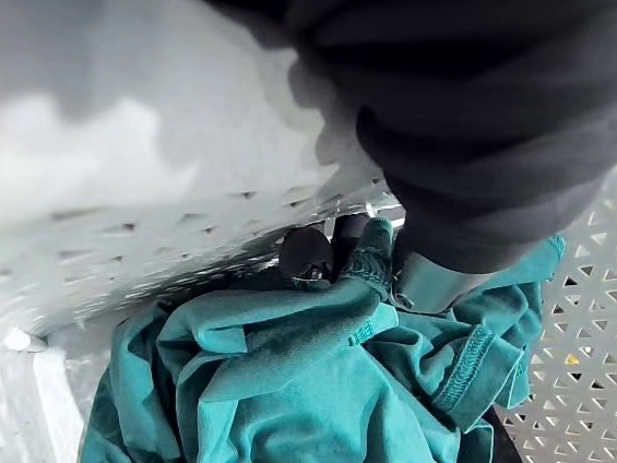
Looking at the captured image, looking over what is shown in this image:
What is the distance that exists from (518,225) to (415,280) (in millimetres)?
31

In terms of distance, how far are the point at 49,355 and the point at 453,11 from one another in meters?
0.226

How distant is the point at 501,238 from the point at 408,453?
8.6cm

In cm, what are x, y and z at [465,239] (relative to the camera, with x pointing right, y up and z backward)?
(3.2, -0.2, -6.6)

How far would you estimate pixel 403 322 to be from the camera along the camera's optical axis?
14.3cm

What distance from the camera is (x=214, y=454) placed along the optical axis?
10.5cm

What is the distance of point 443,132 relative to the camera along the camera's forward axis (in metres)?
0.051

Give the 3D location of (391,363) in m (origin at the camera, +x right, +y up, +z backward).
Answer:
(0.036, -0.057, -0.139)

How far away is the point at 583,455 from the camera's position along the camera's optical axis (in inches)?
7.18

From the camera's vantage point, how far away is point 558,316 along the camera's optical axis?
17.6 centimetres

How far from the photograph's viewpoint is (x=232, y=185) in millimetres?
62

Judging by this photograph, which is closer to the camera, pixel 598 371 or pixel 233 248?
pixel 233 248

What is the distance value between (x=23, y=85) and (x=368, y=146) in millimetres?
49

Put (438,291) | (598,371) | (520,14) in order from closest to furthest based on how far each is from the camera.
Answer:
(520,14) → (438,291) → (598,371)

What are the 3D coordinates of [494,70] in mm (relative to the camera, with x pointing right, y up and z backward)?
(23, 20, -42)

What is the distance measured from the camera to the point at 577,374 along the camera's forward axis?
177 mm

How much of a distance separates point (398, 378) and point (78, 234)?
5.00 inches

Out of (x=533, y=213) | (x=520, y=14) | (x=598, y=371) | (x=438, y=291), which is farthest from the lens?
(x=598, y=371)

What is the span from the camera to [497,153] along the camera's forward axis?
0.049m

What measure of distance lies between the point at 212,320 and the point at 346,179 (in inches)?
2.35

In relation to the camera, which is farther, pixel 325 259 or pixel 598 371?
pixel 598 371

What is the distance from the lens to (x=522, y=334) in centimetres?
14.9

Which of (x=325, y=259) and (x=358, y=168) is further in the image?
(x=325, y=259)
